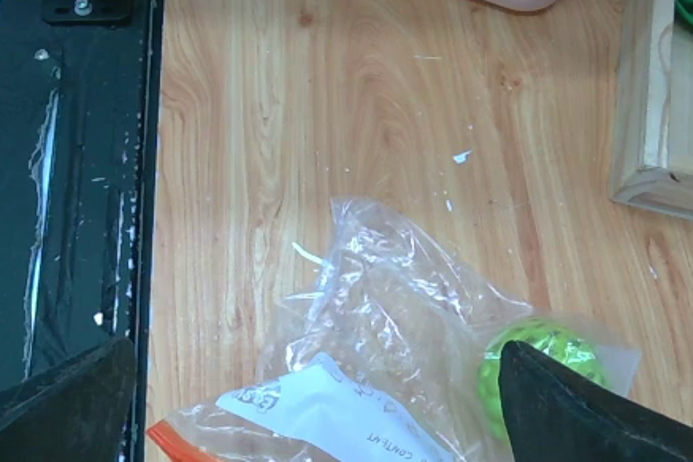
> Which edge of the photo, left or right, is the green leafy ball located at (555, 340) nearer to?
(A) left (B) right
(B)
> From the camera's view, which side of the gripper, left or right, is the same side the green leafy ball located at (555, 340) is on?
(A) left (B) right
(B)
